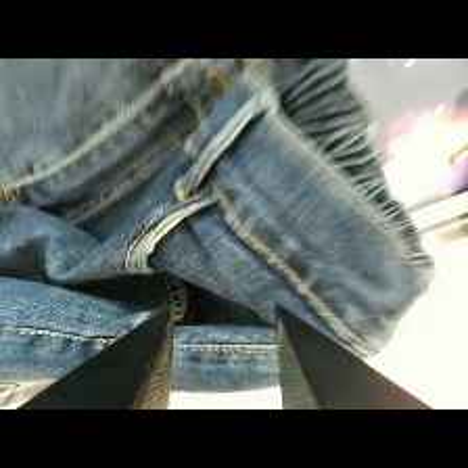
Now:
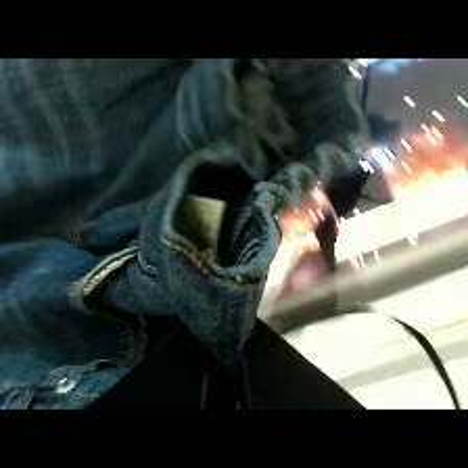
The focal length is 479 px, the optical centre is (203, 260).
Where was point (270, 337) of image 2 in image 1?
on the gripper
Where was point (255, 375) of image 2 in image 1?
on the gripper
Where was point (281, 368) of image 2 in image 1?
on the gripper
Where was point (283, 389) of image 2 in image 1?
on the gripper
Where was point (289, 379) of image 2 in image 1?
on the gripper
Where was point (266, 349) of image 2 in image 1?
on the gripper
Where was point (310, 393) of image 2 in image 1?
on the gripper
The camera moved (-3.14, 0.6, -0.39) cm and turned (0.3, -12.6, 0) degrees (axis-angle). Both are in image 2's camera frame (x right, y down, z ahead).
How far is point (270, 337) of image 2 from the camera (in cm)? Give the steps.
In image 1: it moves with the camera, so can't triangulate
Depth by eye ≈ 13.6 cm
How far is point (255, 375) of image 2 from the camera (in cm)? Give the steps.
In image 1: it moves with the camera, so can't triangulate
Depth by eye ≈ 11.7 cm
